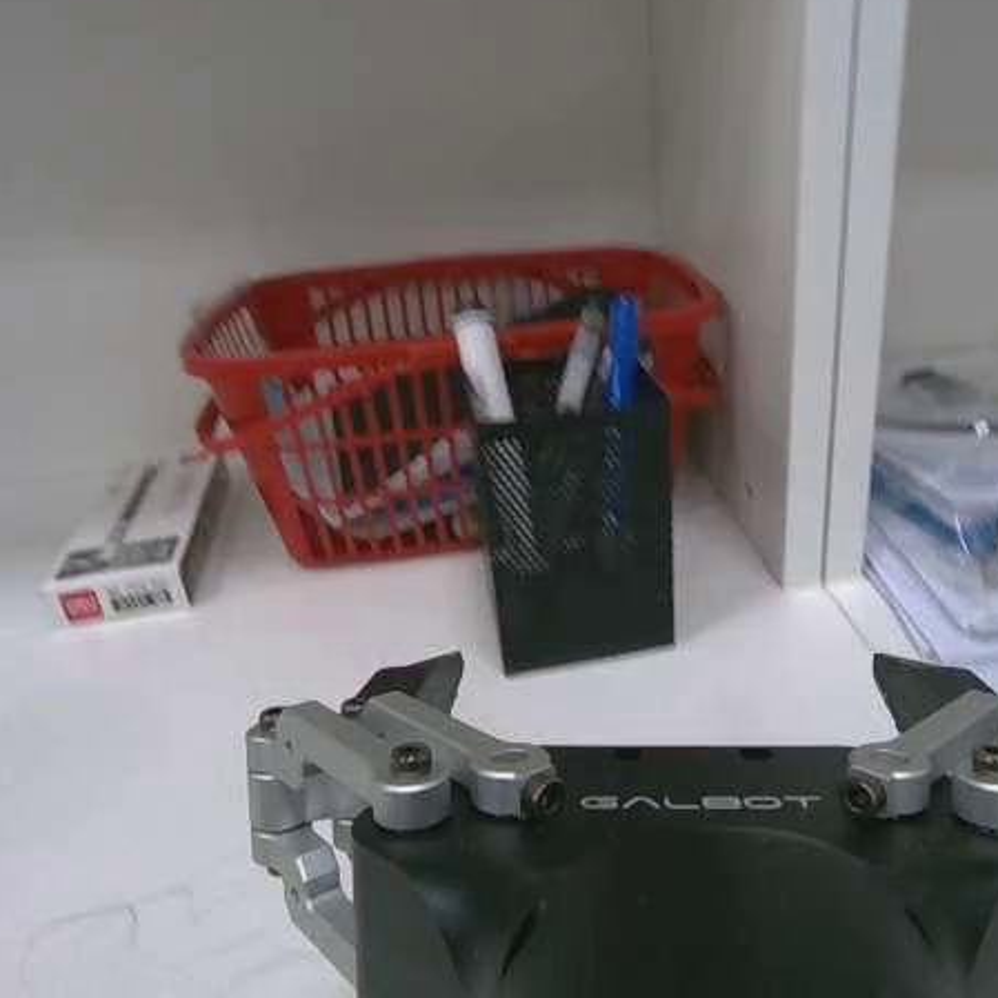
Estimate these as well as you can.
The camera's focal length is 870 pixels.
Am I right that the pen cup is wider than 48 mm? Reply YES or NO. -> YES
Estimate how far from the lens the pen cup is. -> 326 mm.
